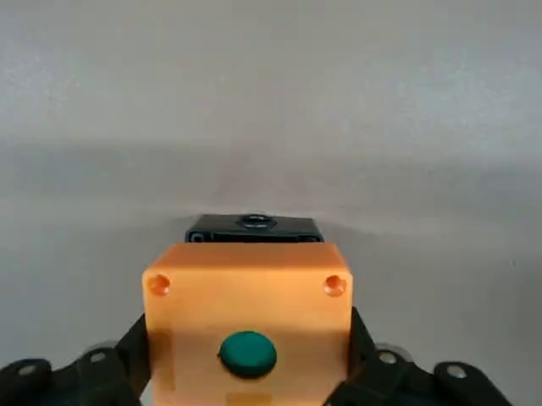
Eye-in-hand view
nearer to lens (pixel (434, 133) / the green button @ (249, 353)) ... green button @ (249, 353)
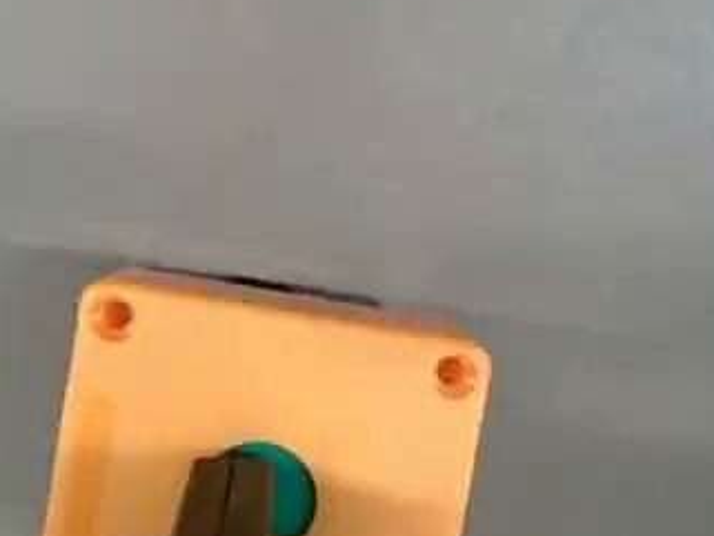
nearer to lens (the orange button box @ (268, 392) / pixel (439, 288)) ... orange button box @ (268, 392)
